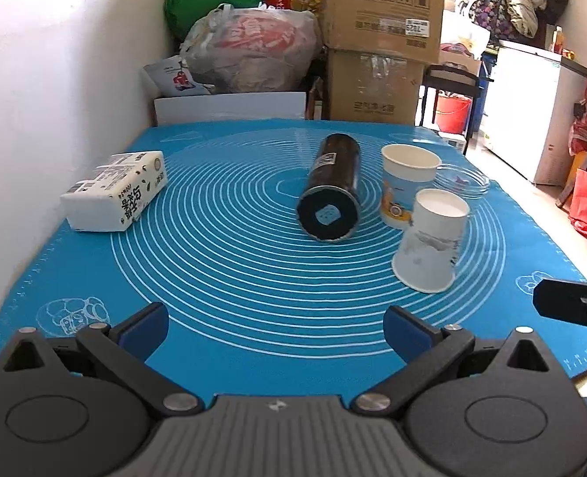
Pixel (202, 330) sits 24.7 cm from the camera.
The Euclidean distance from pixel (30, 238) to pixel (492, 428) measures 43.4 cm.
The estimated depth of pixel (30, 238) from the camera is 30.0 cm.
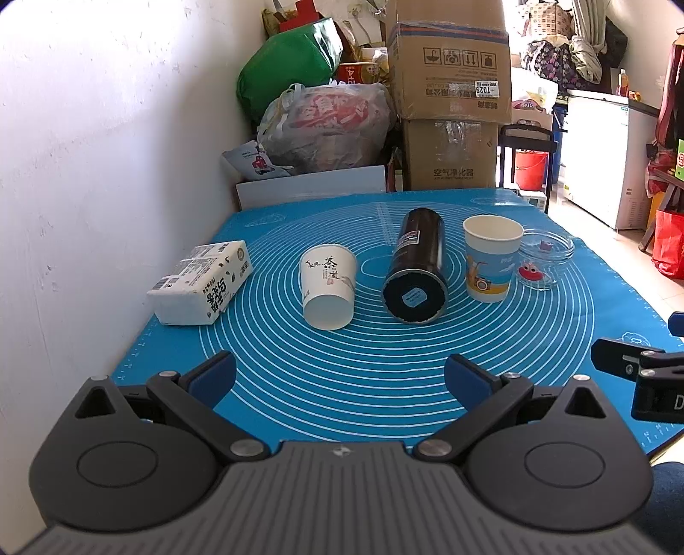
Pixel (345, 176) sits 70.0 cm from the camera.
The Euclidean distance from pixel (411, 315) to pixel (472, 442) measures 26.2 cm.
The estimated depth of pixel (234, 414) from the camera is 24.6 cm.
